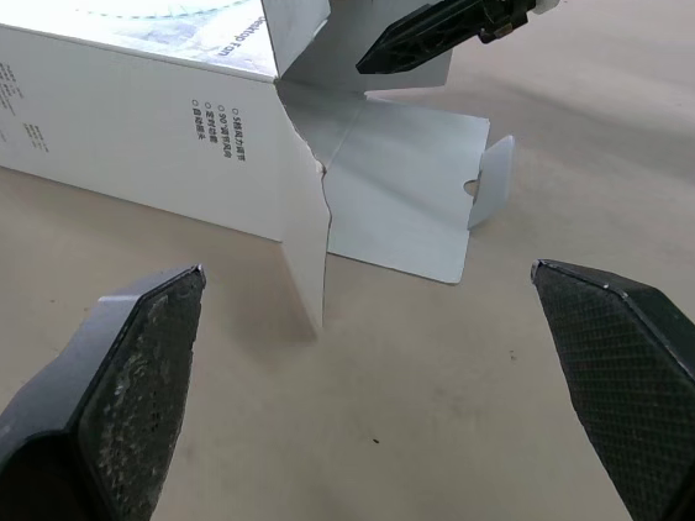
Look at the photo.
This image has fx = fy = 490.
Depth reading at the spot at (105, 254)? -> About 0.218 meters
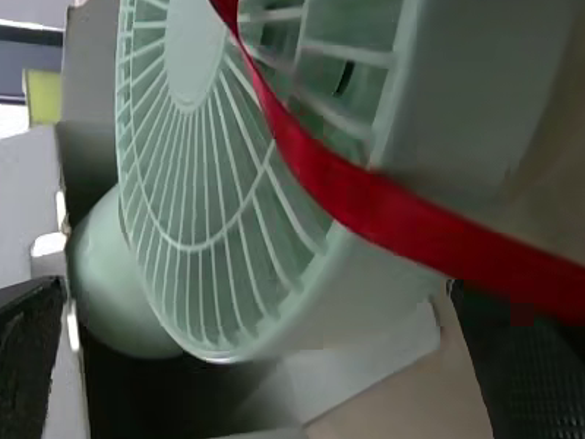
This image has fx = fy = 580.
Depth reading at the spot at (209, 253)? -> About 0.114 meters
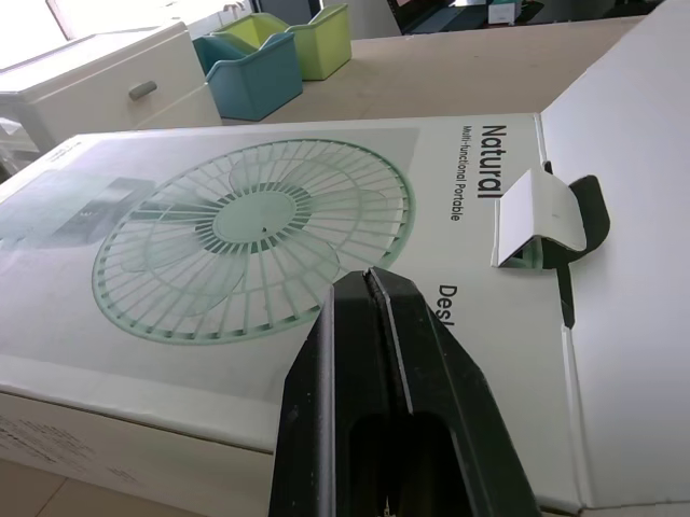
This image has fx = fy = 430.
Depth reading at the spot at (94, 178)? -> About 0.191 meters
